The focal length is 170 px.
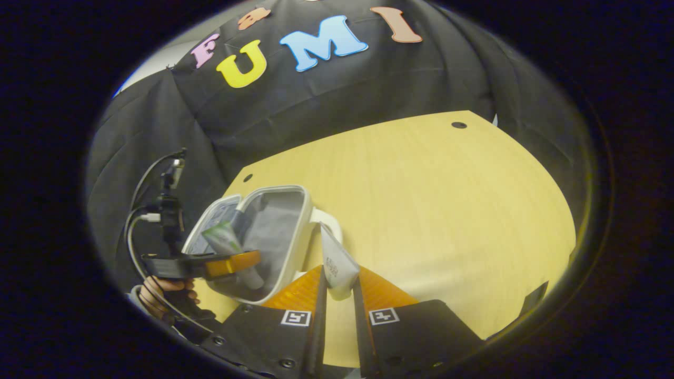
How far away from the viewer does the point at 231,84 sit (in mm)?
548

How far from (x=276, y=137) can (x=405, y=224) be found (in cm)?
79.5

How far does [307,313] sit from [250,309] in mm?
32

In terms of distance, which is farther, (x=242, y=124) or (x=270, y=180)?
(x=242, y=124)

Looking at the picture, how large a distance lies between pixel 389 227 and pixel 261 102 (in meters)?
0.830

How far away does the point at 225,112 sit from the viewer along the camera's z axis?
2.228 ft

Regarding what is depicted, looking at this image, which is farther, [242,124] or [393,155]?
[242,124]

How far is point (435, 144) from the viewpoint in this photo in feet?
1.248

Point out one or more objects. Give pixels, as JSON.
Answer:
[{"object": "white tube", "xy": [334, 260]}]

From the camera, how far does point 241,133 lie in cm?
78.4

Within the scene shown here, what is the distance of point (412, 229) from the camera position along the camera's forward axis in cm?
25.2

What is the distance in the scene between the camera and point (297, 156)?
0.627 m

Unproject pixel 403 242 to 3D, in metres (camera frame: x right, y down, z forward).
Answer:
(0.103, 0.087, 0.243)

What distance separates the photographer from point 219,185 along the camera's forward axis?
930mm

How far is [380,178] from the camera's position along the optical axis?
0.368 m

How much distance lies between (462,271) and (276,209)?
1.408ft

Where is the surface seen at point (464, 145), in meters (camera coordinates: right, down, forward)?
(0.337, -0.147, 0.334)

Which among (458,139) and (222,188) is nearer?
(458,139)
